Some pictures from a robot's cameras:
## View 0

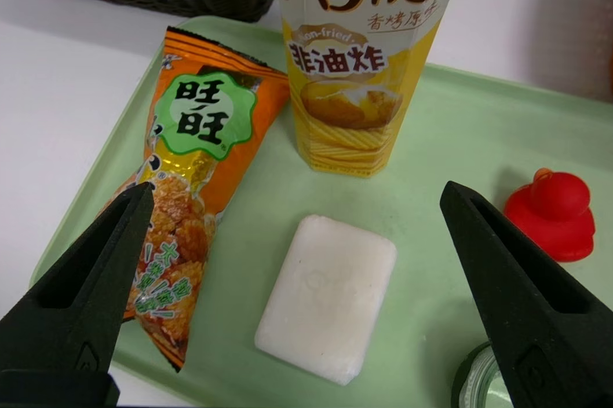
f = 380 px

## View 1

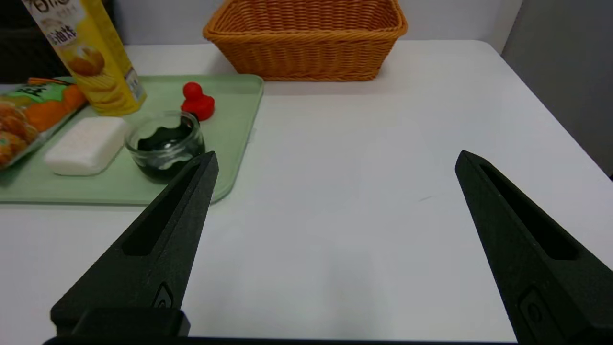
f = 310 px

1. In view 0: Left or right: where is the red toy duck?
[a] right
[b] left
[a]
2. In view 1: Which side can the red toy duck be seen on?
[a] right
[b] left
[b]
